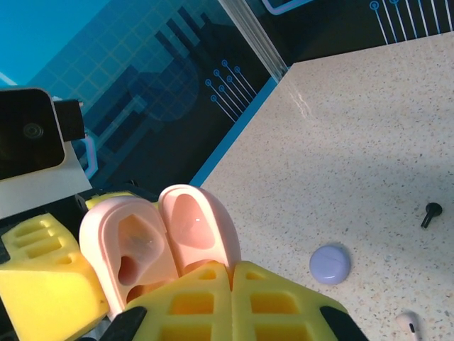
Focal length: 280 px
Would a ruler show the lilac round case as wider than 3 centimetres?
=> Yes
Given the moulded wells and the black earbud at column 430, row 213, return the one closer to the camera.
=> The moulded wells
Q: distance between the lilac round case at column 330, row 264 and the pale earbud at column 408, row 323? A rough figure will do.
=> About 9 centimetres
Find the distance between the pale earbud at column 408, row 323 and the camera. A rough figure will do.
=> About 27 centimetres
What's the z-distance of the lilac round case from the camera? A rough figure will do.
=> About 34 centimetres
